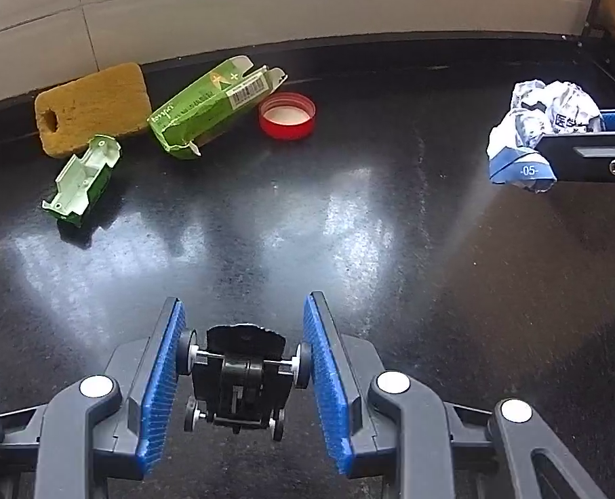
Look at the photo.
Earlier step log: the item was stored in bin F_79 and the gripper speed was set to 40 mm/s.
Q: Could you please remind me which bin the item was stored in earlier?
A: The item was stored in bin F_79.
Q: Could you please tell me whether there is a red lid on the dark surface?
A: Yes, there is.
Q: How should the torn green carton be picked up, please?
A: Grip it gently by its sides, as thin card can crush easily.
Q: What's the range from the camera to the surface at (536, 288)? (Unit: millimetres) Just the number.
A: 279
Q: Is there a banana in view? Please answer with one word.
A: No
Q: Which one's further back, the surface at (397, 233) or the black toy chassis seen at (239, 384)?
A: surface at (397, 233)
